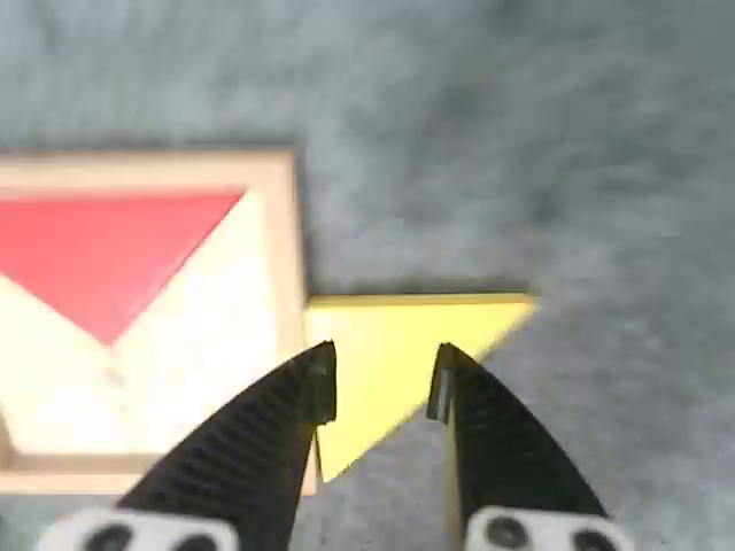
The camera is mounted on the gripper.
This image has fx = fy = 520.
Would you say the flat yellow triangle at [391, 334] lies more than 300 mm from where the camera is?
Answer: no
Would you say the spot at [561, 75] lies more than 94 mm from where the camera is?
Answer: yes
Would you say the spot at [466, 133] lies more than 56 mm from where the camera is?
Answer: yes
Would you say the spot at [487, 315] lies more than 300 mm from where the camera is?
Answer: no
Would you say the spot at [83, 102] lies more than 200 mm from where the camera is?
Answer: no
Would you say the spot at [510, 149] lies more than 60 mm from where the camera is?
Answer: yes
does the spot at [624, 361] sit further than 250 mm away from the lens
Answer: no
